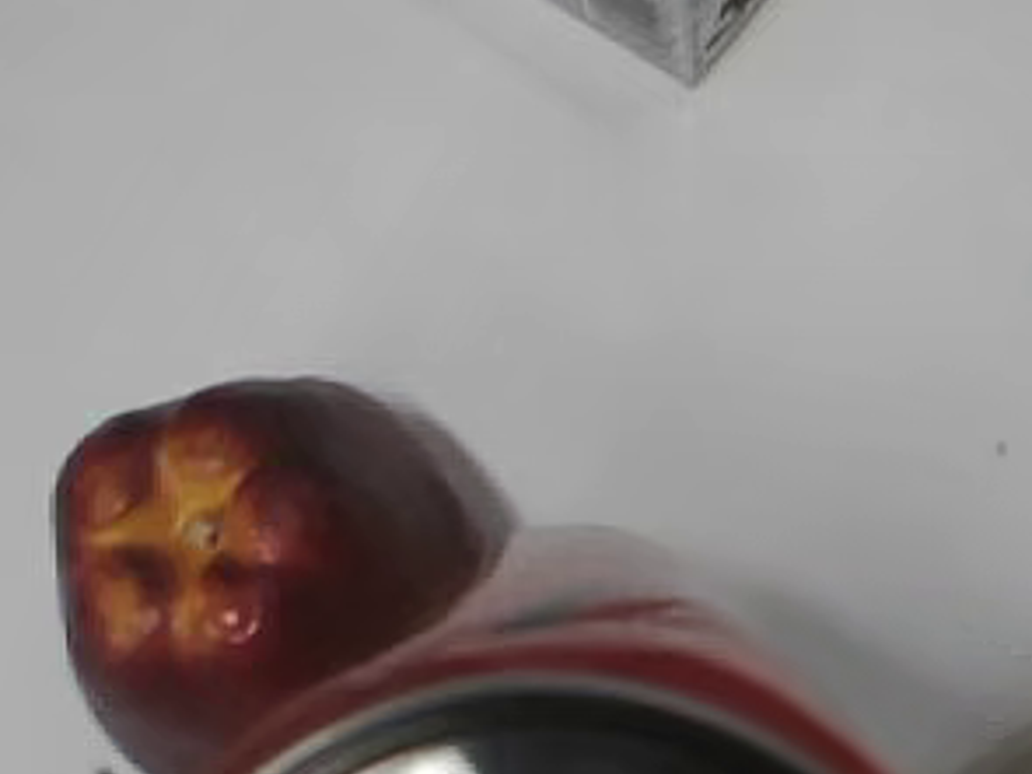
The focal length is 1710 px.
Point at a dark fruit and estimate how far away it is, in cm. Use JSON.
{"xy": [222, 558], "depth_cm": 26.6}
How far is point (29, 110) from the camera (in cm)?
34.6
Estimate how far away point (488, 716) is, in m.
0.09
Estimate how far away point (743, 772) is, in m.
0.09
